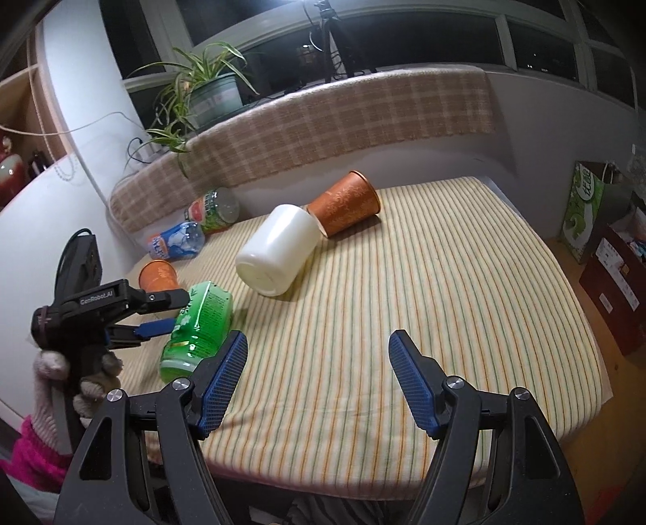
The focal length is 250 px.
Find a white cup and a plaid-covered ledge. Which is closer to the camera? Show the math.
White cup: at (278, 250), depth ≈ 26.3 cm
Plaid-covered ledge: at (343, 120), depth ≈ 36.6 cm
Comparison: 26.3 < 36.6
Closer: white cup
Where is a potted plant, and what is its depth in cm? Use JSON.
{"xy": [201, 93], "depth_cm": 41.8}
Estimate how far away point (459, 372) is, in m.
0.165
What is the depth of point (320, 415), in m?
0.179
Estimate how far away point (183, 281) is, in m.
0.387
